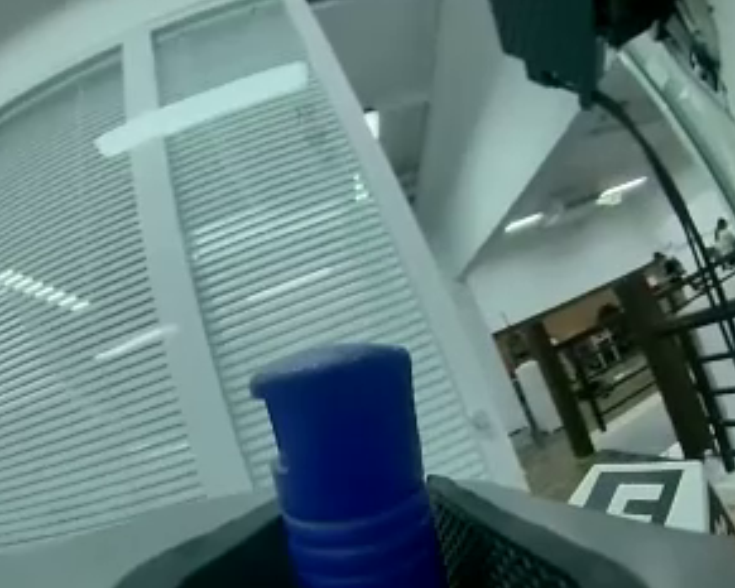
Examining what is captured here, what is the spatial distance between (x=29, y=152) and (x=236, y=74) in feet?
2.01

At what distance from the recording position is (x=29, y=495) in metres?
0.61

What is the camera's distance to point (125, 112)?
0.80 meters

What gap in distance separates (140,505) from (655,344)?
237.5cm

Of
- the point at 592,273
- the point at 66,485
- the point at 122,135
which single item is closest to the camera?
the point at 66,485

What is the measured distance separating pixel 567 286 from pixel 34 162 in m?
4.33

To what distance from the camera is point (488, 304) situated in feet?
12.52

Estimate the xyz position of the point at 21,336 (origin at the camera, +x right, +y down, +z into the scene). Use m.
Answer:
(-0.782, 0.098, 0.682)

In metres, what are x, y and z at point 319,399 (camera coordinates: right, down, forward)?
(-0.009, 0.020, 0.070)

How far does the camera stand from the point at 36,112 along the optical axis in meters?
0.82

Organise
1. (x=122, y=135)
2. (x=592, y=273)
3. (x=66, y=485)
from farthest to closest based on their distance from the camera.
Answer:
(x=592, y=273) → (x=122, y=135) → (x=66, y=485)

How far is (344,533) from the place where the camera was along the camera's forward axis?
0.226 feet

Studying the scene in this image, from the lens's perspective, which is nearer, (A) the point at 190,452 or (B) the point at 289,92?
(A) the point at 190,452

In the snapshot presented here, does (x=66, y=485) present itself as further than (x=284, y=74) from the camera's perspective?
No

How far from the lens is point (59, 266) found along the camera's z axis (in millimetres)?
714

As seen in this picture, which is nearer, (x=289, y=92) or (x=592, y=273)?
(x=289, y=92)

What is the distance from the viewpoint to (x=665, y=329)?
1.72m

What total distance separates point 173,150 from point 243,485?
714 mm

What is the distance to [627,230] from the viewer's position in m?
4.02

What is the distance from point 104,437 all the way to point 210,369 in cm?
27.7

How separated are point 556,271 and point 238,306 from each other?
395.3cm

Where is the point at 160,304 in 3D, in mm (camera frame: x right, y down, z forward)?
(-405, 20, 689)

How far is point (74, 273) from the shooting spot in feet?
2.33
